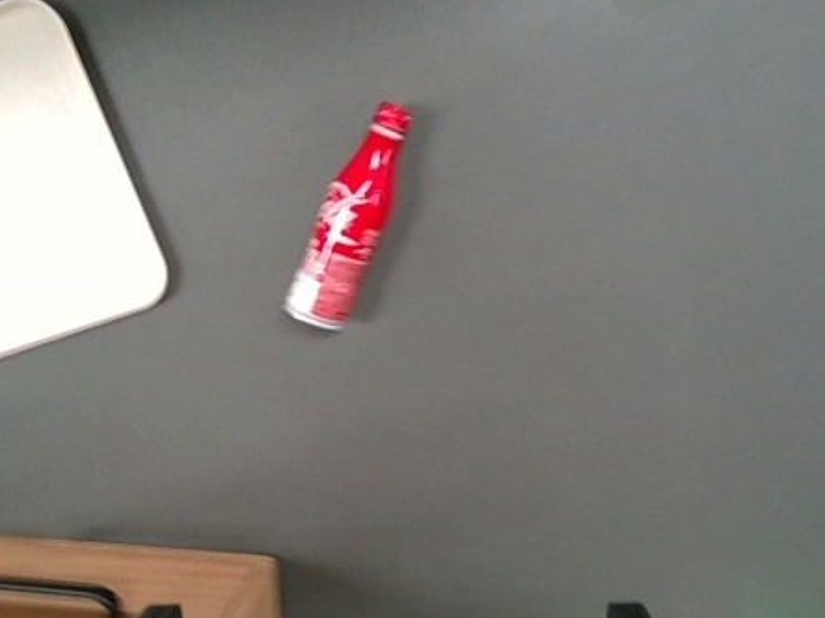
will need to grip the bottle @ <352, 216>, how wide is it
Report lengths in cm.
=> 5.0 cm
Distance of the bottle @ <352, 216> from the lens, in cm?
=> 57.1 cm
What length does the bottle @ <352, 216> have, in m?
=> 0.187 m
